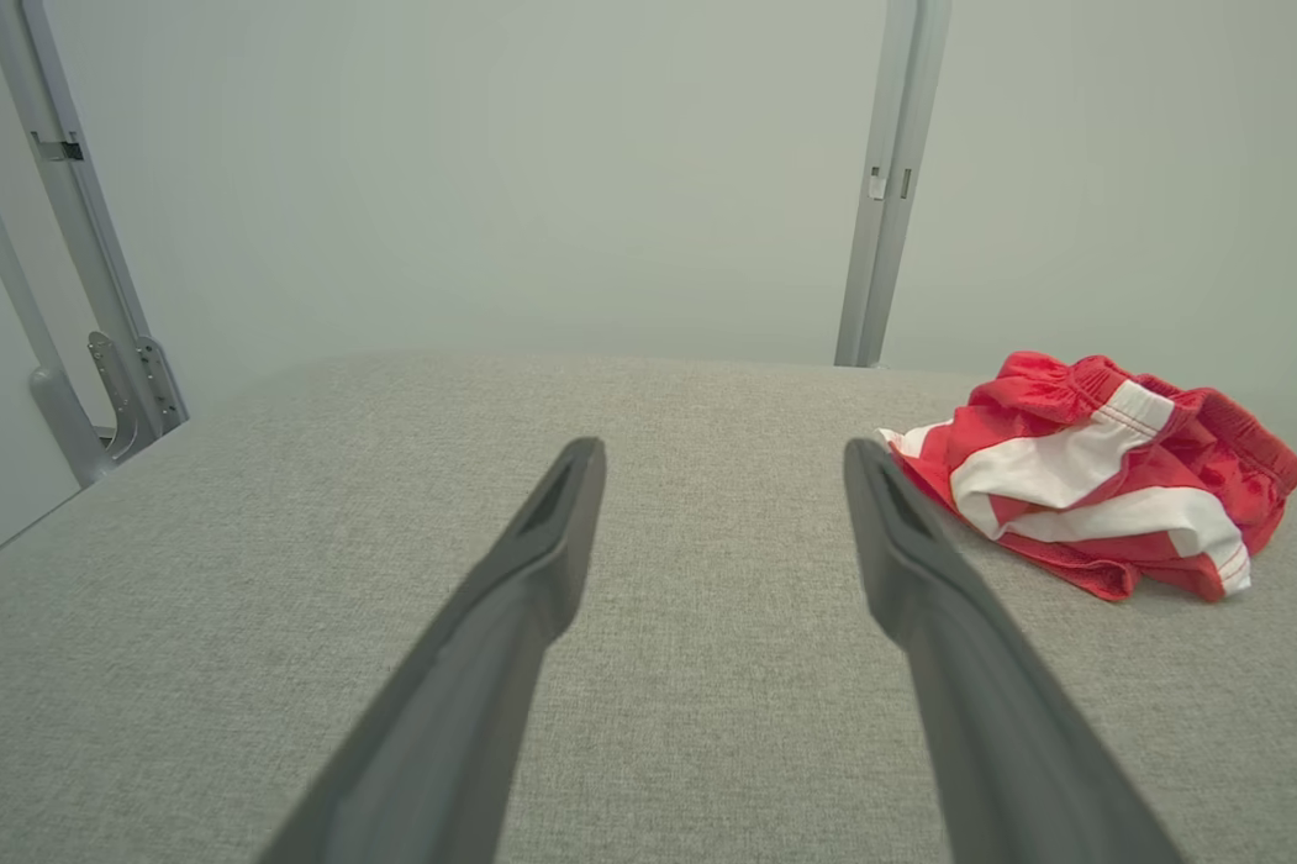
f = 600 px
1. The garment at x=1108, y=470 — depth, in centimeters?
27 centimeters
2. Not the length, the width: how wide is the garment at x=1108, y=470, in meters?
0.10 meters
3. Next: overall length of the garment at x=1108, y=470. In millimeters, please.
171 millimeters
